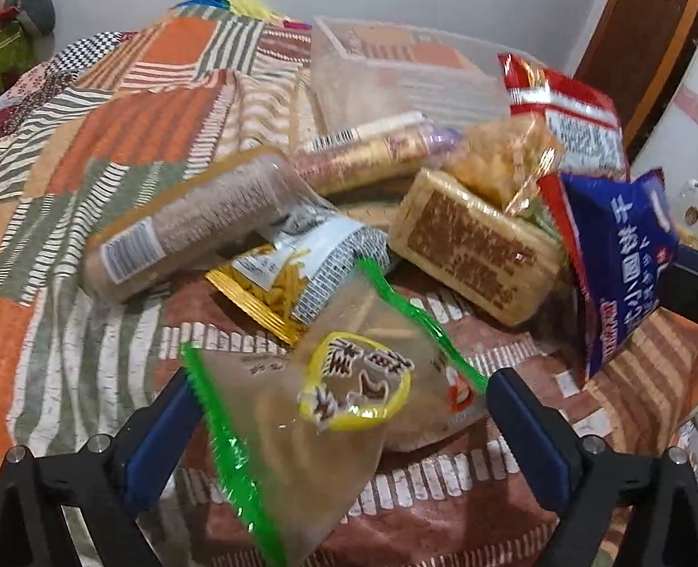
which is nearer, the brown biscuit roll at 190,230 or the spot at 384,79
Format: JSON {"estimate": "brown biscuit roll at 190,230"}
Find a tan wafer pack. Give the pixel, then the depth in m. Format: JSON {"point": [471, 247], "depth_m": 0.13}
how far away is the spot at 310,290 from the camera in this shot
(in m) Format: JSON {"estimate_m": 0.14}
